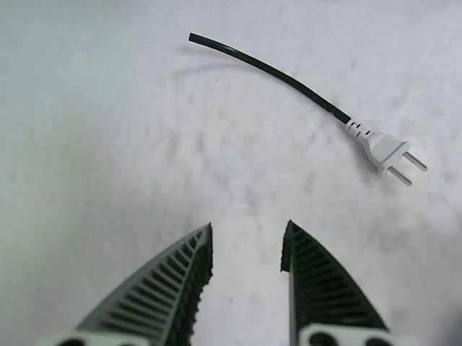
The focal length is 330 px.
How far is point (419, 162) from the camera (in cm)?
19.3
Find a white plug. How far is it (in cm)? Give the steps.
Pixel: (384, 148)
Opposite edges: (377, 168), (391, 134)
Span in pixels = sqrt((391 - 377)**2 + (168 - 134)**2) = 37 px
True span ~ 2.2 cm
Distance = focal length * true span / span in pixels = 330 * 2.2 / 37 = 19.6 cm
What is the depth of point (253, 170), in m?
0.213
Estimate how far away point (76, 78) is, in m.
0.256
